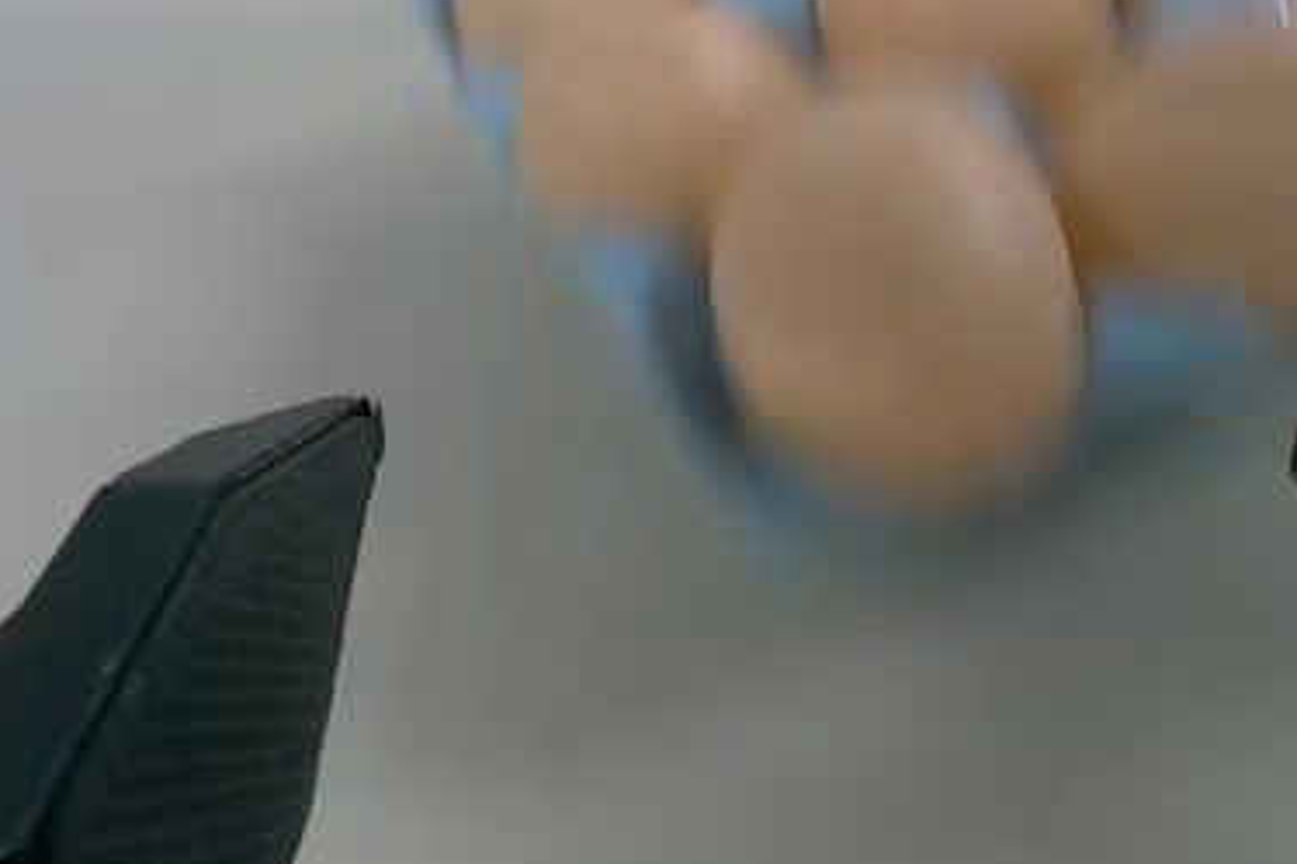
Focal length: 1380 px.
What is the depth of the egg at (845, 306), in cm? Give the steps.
Physical size ≈ 3.8 cm
Edge pixels: (716, 311), (1077, 298)
Size in the image = √((1077 - 716)² + (311 - 298)²) = 361 px
Distance from the camera = focal length × physical size / size in the image = 1380 × 3.8 / 361 = 14.5 cm
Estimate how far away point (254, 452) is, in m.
0.081
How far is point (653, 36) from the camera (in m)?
0.169
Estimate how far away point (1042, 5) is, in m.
0.165
